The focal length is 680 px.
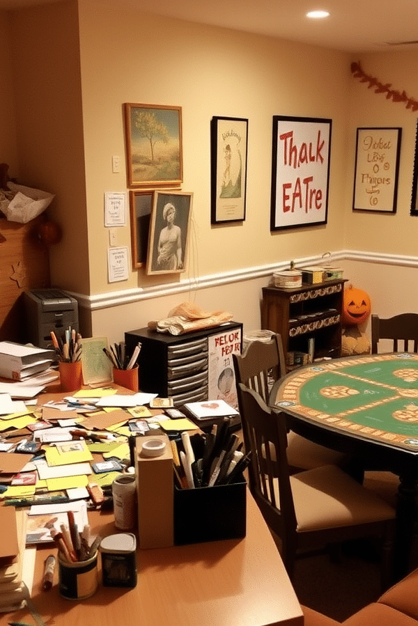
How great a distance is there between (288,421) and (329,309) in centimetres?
266

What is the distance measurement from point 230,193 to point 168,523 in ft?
10.6

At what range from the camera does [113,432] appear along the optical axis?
6.88ft

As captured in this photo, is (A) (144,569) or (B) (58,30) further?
(B) (58,30)

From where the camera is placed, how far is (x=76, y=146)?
360 centimetres

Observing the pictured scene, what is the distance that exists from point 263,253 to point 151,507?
3530 millimetres

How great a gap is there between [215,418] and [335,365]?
1.28 meters

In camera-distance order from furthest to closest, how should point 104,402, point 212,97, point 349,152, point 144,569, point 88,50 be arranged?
point 349,152
point 212,97
point 88,50
point 104,402
point 144,569

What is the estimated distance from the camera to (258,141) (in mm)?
4641

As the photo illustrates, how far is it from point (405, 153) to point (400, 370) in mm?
2504

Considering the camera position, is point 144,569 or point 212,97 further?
point 212,97

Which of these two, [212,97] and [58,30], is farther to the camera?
[212,97]

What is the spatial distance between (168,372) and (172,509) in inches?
87.1

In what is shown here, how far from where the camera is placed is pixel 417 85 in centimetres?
499

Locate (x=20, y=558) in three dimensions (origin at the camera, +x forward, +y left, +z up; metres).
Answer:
(1.37, 0.37, -0.49)

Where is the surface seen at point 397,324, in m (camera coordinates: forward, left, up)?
(3.75, -1.05, -0.07)

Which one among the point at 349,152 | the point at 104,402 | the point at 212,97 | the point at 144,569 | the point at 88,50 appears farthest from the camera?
the point at 349,152

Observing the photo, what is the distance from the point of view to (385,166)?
5.28 meters

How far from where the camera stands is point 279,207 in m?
4.94

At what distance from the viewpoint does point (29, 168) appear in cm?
390

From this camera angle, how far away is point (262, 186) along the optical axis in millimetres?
4761

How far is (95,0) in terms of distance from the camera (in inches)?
135

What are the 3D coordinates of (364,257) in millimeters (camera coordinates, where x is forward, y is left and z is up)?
(5554, -1284, 462)
